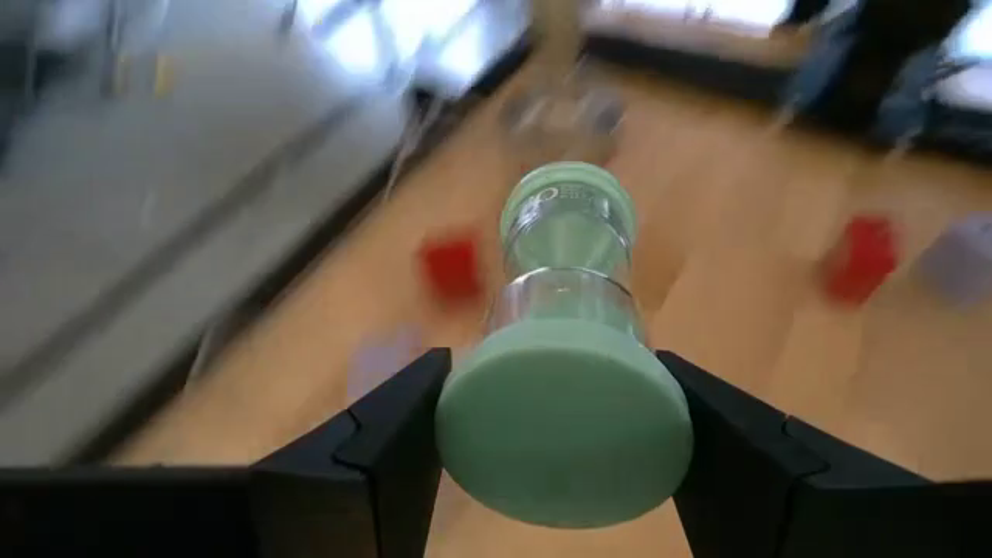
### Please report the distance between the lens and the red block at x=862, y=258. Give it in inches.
14.2 in

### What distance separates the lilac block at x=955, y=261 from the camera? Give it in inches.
14.6 in

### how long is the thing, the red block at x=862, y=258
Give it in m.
0.067 m

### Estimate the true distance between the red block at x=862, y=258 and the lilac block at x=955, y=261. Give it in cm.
7.8 cm

